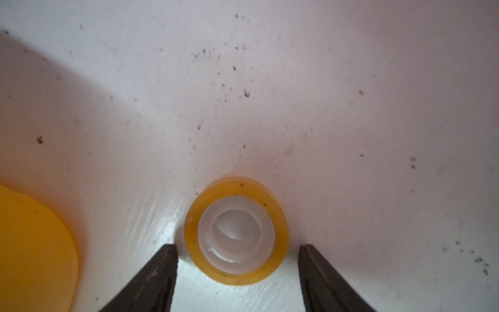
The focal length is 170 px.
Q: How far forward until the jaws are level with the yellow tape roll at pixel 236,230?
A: It's 7 mm.
